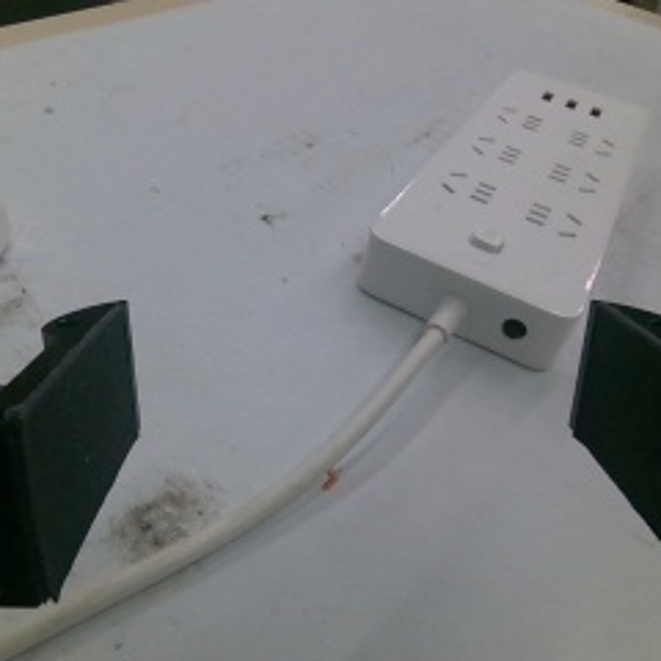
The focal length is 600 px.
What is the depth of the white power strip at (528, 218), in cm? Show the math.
True span ≈ 8.4 cm
Edge pixels: (414, 180), (605, 244)
Span in pixels = sqrt((605 - 414)^2 + (244 - 180)^2) = 201 px
Depth = focal length * true span / span in pixels = 600 * 8.4 / 201 = 25.1 cm
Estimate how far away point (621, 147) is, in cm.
31.1
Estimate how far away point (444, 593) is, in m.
0.170
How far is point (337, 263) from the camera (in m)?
0.268
